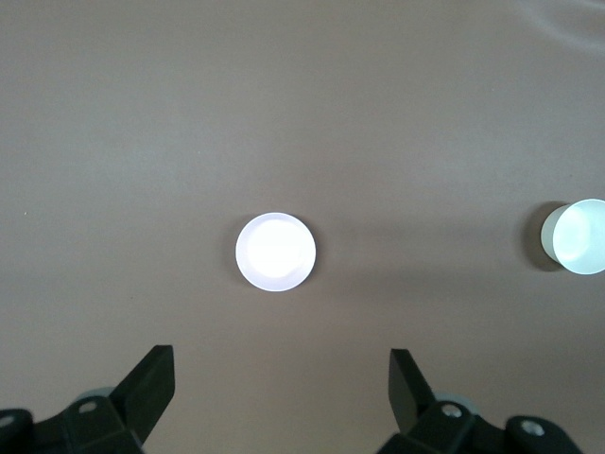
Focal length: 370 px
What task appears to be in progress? Apparently reaching for a round, pale object
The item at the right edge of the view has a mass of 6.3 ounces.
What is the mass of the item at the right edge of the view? 6.3 ounces
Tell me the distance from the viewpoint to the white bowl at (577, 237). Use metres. 0.581 m.
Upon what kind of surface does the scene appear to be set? The scene is set on a plain, smooth, greyish-beige surface.
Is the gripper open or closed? It is open.
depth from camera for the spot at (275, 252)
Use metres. 0.585 m.
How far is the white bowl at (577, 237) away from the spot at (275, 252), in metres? 0.483 m.
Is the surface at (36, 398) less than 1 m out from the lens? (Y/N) Y.
